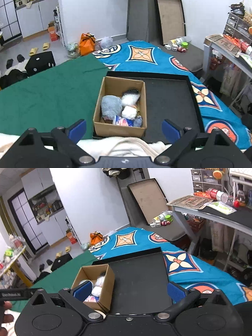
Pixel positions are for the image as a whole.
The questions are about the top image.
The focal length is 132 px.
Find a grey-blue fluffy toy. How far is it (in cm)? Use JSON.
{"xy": [111, 107], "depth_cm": 40.5}
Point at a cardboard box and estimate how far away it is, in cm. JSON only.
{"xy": [101, 109], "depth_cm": 41.5}
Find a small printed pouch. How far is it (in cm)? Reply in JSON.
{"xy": [123, 122], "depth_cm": 39.4}
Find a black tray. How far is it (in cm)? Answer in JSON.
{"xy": [193, 99], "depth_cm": 51.8}
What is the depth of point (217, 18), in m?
0.71
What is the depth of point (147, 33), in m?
0.91
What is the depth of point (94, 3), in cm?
130.6
